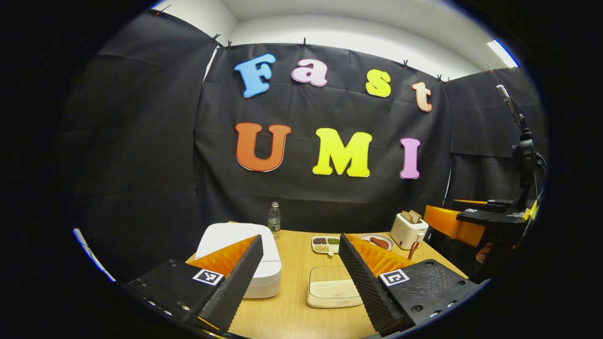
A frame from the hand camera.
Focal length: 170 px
How far back from the lens is pixel [351, 147]? -> roughly 875 mm
Estimate depth: pixel [230, 124]. -> roughly 834 mm
I want to know how far pixel [292, 249] is from the camera. -> roughly 640 mm
